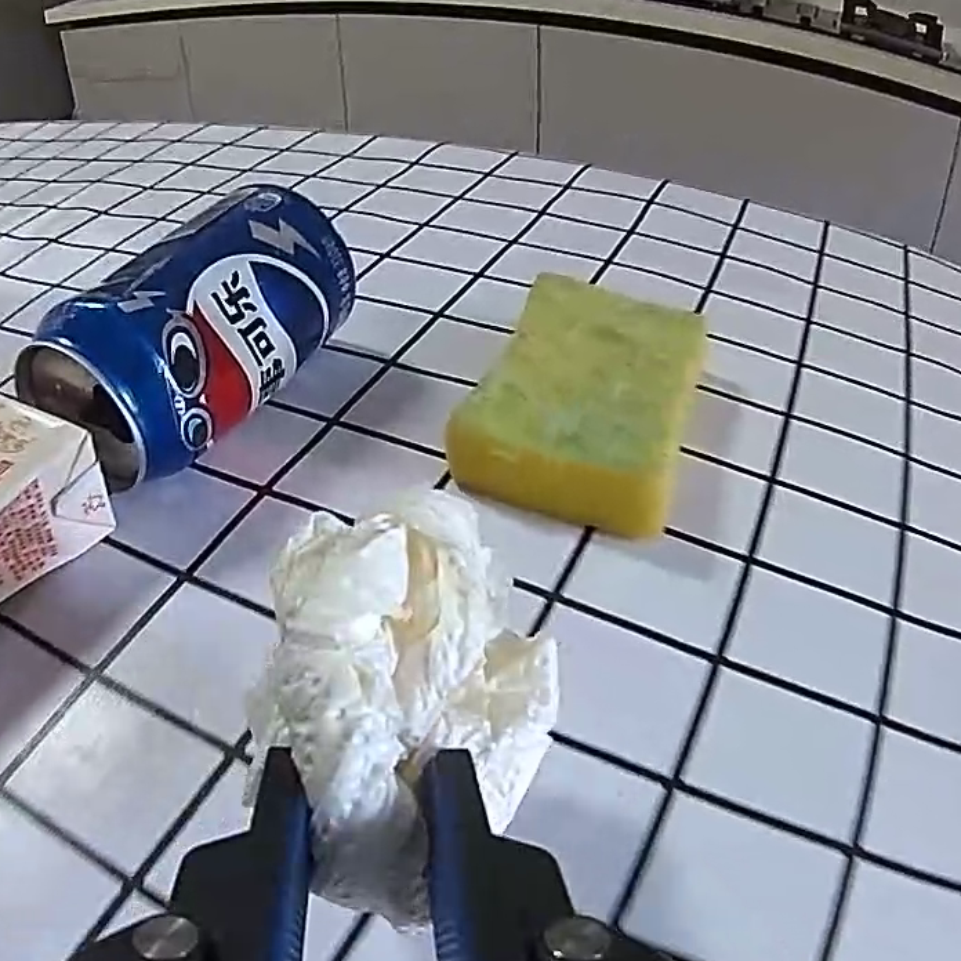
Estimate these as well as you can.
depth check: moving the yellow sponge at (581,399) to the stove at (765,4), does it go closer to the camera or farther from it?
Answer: farther
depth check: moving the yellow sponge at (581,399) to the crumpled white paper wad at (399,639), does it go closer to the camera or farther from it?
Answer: closer
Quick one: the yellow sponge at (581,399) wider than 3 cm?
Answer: yes
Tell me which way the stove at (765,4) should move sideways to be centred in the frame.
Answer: left
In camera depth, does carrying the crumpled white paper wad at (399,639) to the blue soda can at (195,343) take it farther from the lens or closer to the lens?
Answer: farther
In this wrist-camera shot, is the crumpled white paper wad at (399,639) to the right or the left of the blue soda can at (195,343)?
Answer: right
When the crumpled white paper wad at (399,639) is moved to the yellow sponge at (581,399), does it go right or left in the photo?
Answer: right
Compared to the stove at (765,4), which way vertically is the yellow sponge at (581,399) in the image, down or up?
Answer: down
